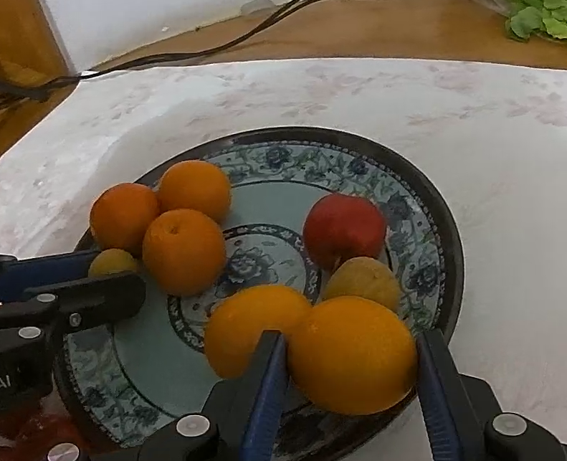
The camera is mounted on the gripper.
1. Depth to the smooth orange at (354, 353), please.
10.5 centimetres
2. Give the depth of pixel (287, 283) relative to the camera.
17.9 centimetres
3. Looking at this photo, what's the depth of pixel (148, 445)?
7.4 centimetres
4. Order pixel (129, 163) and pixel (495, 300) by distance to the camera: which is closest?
pixel (495, 300)
